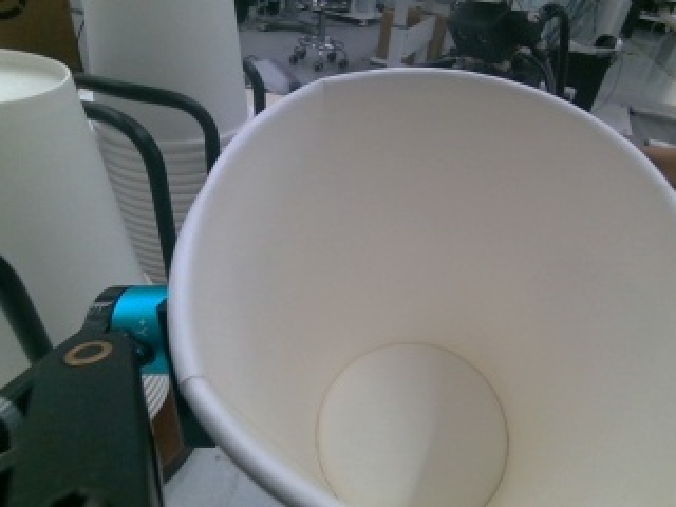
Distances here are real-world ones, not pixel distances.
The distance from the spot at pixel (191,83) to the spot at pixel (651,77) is 4506 mm.
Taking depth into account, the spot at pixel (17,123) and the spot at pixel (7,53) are 48 mm apart.
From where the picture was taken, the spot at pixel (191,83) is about 198 mm away.
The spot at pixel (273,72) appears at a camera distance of 1923 mm.
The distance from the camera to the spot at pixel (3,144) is 123 mm.
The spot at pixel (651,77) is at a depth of 3571 mm.
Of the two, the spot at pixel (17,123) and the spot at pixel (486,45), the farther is the spot at pixel (486,45).
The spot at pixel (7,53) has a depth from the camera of 154 mm.
